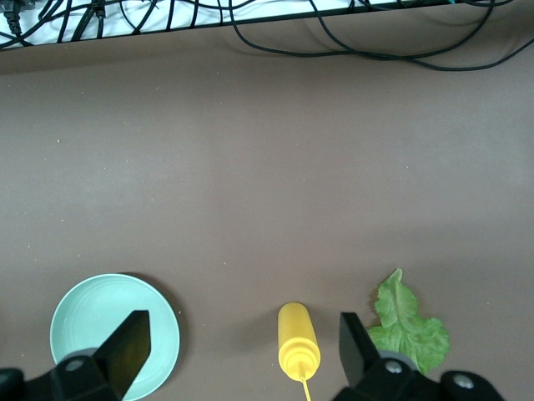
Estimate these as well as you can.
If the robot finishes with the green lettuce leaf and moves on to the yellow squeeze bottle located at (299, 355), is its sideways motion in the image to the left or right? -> left
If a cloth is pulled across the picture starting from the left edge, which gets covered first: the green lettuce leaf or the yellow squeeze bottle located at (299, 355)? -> the yellow squeeze bottle
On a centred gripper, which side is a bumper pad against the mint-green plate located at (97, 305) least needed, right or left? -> right
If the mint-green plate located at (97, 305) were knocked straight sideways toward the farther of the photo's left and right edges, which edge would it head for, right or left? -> right
